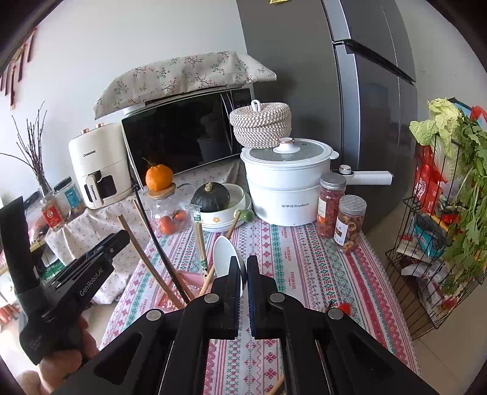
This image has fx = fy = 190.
Someone sees this photo reflected in a mirror. Which half, right or left, should they look at to find the tall grey refrigerator?
(A) right (B) left
(B)
In the camera image, which way should you move to go from the tall grey refrigerator toward the squash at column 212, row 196, left or right?
(A) left (B) right
(A)
